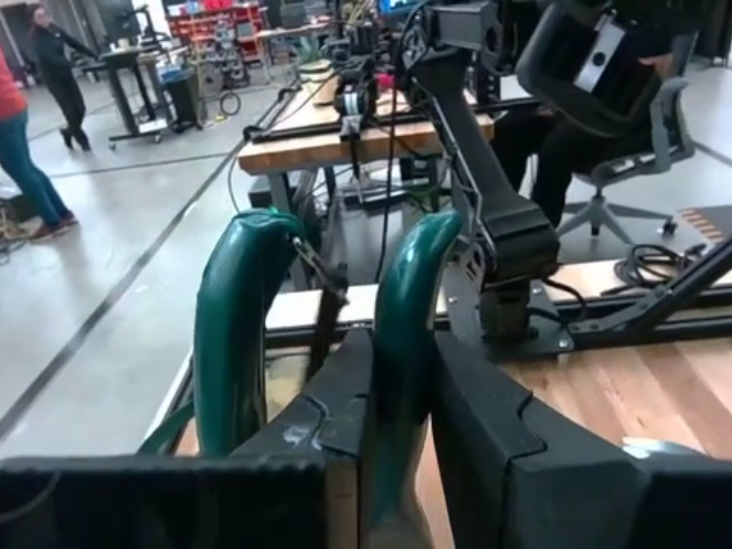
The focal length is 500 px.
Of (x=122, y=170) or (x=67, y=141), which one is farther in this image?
(x=67, y=141)

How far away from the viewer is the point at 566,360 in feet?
1.783

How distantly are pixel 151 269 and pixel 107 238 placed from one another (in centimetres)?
69.6

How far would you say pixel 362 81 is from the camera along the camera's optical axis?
1.416m

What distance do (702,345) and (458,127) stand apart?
360 millimetres

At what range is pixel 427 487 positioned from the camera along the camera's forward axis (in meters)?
0.437

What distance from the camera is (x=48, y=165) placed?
470.9cm

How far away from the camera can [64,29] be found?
14.346ft

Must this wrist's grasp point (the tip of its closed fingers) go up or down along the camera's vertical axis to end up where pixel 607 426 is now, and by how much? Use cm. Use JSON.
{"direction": "down", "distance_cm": 12.3}

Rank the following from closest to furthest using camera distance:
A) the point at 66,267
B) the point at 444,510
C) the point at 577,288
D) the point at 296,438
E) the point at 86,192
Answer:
the point at 296,438 → the point at 444,510 → the point at 577,288 → the point at 66,267 → the point at 86,192

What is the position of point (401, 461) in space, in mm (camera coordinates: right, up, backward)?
(7, -36, -94)

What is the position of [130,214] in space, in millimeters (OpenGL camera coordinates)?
(-1686, 430, -3511)

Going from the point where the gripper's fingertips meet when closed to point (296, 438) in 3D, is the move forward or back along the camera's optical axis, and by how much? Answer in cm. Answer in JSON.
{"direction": "back", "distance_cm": 4.6}

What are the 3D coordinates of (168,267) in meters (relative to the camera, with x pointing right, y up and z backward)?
(-1.092, 0.037, -2.717)

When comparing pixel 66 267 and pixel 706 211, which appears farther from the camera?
pixel 66 267

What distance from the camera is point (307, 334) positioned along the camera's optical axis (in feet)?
2.044

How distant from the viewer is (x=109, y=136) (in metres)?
5.108

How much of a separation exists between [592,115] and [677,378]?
38.3 cm

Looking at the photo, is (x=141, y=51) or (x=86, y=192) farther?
(x=141, y=51)

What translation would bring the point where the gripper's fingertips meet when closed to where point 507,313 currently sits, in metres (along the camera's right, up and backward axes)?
(0.145, -0.023, -0.432)

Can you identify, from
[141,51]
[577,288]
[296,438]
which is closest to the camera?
[296,438]

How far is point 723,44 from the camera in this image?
4.626 metres

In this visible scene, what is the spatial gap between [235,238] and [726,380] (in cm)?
56.4

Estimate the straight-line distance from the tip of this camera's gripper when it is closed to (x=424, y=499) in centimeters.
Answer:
36.6

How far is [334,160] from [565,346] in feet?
3.470

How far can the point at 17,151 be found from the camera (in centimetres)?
295.5

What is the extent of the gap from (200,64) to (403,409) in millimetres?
5648
